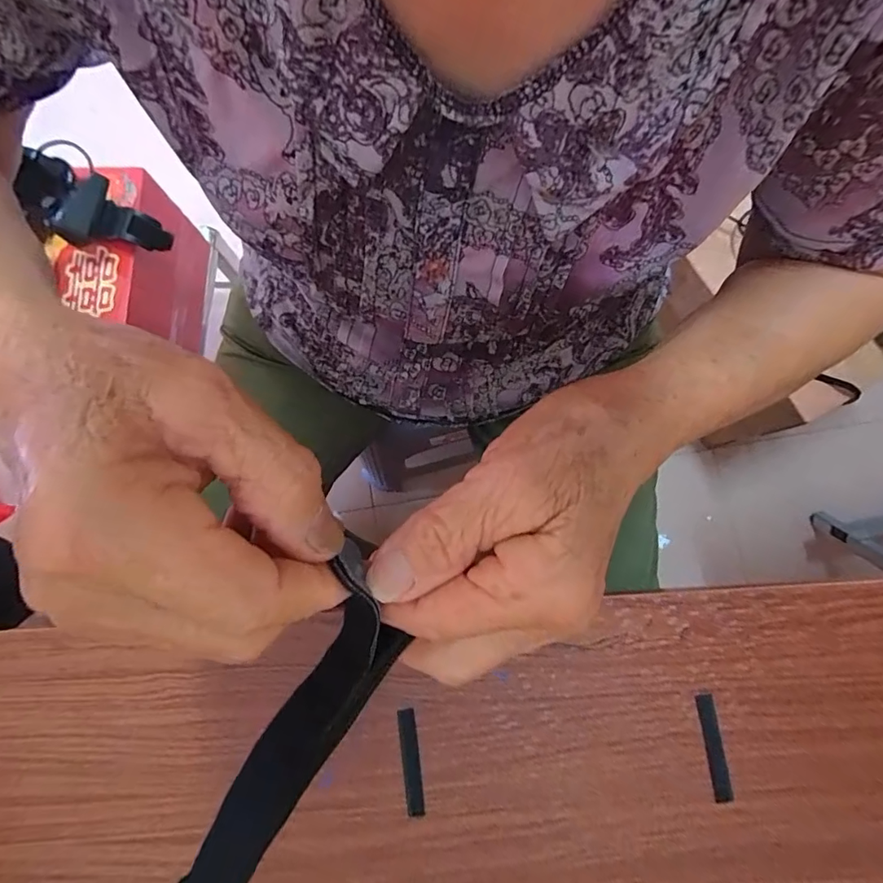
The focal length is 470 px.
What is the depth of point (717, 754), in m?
0.26
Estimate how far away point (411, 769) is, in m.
0.26
